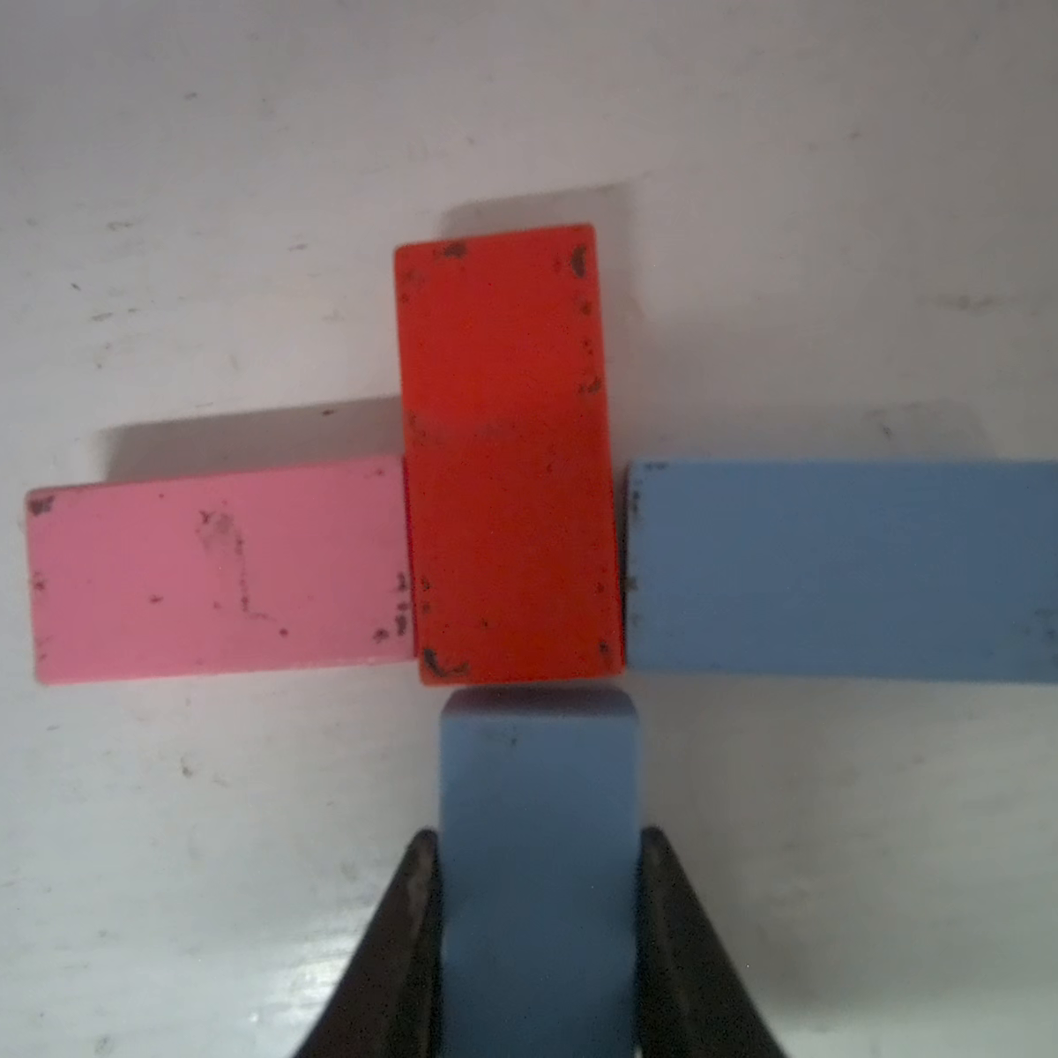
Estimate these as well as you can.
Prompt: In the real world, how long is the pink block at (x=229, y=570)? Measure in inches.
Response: ~2.3 in

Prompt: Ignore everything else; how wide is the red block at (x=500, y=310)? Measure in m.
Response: ~0.029 m

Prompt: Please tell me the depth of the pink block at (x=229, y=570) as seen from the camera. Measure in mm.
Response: ~88 mm

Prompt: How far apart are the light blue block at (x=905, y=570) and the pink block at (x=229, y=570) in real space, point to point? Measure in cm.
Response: ~9.6 cm

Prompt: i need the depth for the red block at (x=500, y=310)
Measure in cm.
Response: ~8.4 cm

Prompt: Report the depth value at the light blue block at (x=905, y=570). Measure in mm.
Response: ~80 mm

